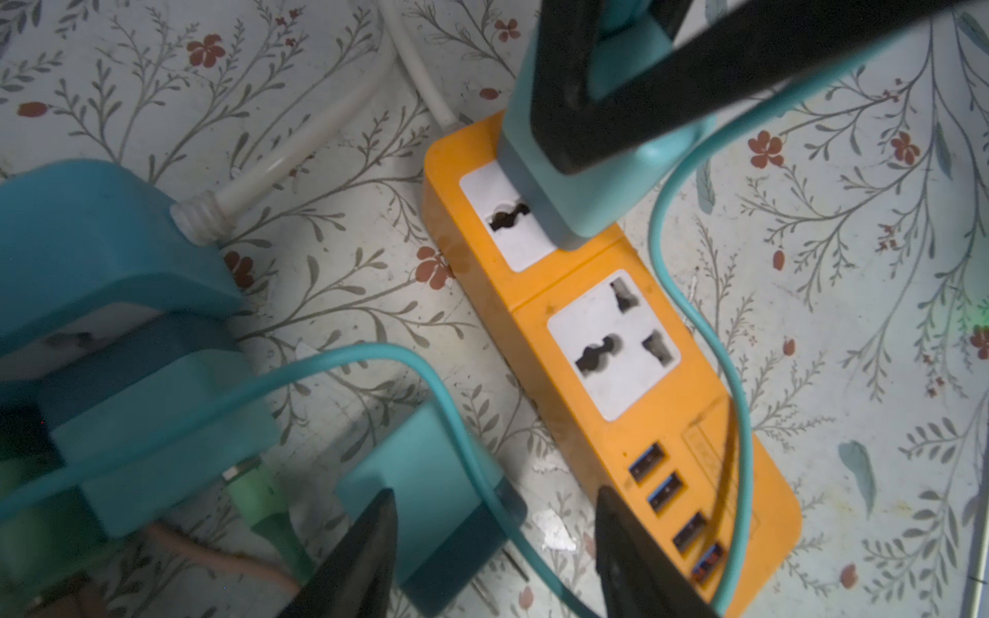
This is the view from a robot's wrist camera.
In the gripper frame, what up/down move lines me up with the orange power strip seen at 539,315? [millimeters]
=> You'd move 39 millimeters up.
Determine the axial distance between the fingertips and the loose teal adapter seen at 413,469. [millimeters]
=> I'd say 7 millimeters.
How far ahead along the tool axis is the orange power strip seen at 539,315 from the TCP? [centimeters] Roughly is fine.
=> 3 centimeters forward.
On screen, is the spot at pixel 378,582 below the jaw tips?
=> Yes.
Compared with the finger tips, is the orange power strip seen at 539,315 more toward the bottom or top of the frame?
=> The orange power strip seen at 539,315 is closer to the top edge than the finger tips.
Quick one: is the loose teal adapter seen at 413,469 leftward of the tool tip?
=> Yes
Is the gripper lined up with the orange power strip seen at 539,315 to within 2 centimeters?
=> No
